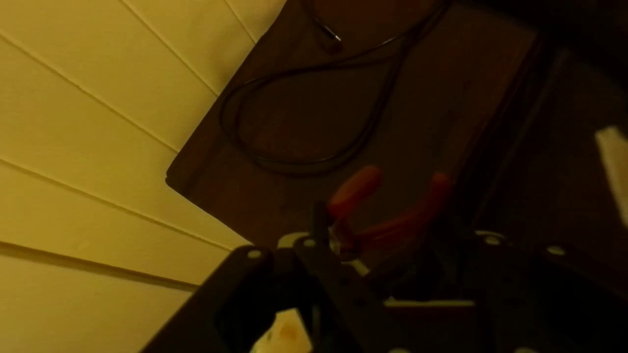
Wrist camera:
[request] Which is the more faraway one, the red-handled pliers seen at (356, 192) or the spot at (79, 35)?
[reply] The spot at (79, 35).
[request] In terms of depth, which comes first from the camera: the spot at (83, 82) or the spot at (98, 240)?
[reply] The spot at (83, 82).
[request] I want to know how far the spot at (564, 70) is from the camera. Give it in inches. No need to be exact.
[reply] About 21 inches.
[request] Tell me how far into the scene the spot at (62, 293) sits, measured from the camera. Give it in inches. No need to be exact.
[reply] About 14 inches.
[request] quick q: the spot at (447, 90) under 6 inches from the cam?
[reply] No.
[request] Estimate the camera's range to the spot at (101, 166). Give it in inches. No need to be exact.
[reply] About 14 inches.
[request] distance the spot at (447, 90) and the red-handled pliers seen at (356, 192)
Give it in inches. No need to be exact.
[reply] About 8 inches.
